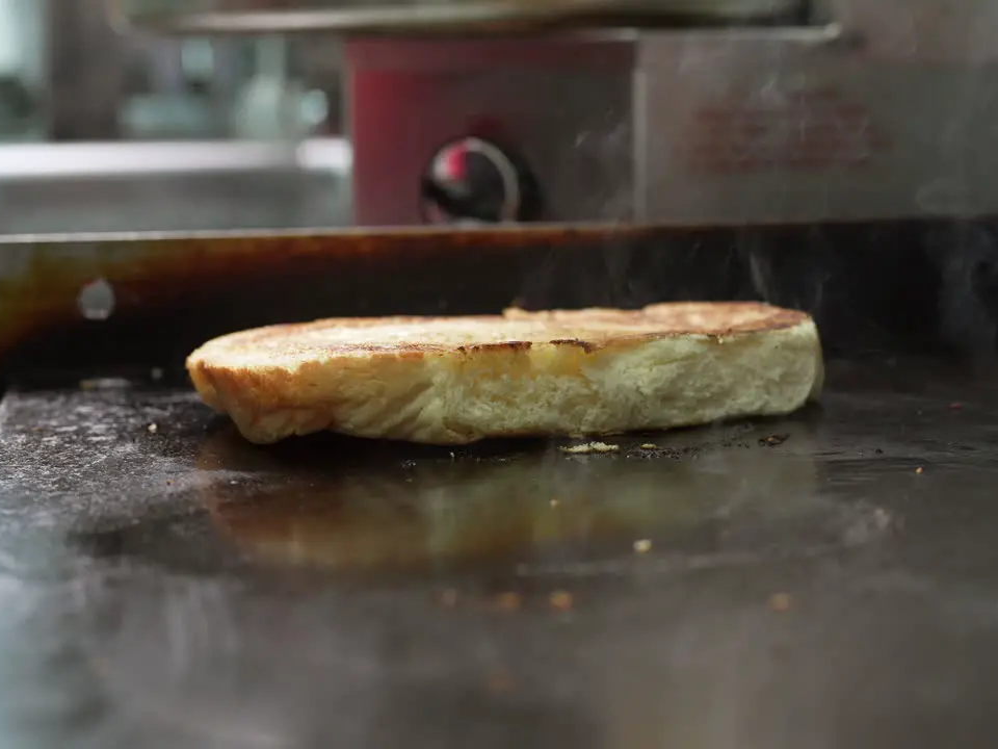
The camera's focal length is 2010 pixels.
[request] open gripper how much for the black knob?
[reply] Approx. 5.0 cm.
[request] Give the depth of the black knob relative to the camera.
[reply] Approx. 89.5 cm.
